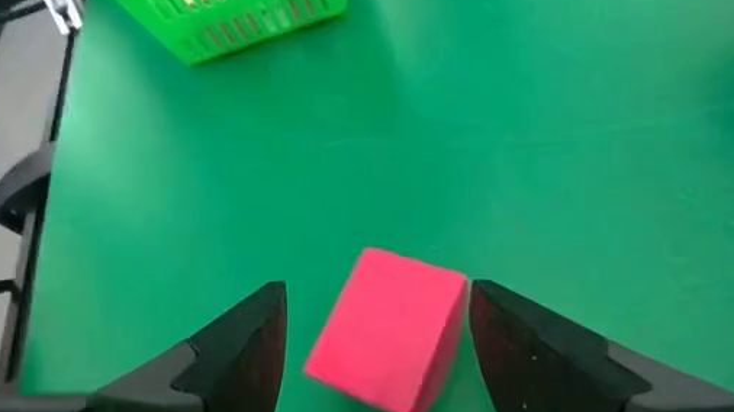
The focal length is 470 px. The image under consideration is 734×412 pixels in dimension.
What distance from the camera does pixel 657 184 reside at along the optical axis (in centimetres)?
14.5

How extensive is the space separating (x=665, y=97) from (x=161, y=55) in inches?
9.73

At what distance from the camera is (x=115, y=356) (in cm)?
15.9

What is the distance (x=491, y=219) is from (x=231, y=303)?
0.092 metres

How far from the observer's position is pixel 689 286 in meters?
0.127

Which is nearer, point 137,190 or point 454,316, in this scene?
point 454,316

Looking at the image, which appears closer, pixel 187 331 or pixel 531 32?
pixel 187 331

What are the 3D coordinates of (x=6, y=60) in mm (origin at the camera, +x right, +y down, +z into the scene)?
(-1907, -772, 2338)

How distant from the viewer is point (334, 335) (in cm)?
11.9

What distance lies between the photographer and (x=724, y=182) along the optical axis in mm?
140

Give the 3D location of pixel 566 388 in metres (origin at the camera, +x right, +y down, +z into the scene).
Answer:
(0.029, 0.027, 0.070)

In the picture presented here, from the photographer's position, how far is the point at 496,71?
0.619 feet

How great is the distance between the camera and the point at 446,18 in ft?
0.709

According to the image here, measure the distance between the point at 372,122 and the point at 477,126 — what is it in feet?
0.138

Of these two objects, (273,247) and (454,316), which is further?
(273,247)

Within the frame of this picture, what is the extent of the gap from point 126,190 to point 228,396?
17.5 cm

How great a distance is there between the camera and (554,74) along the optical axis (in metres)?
0.180

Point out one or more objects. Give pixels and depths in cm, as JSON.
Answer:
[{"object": "red block", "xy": [388, 335], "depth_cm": 11.7}]
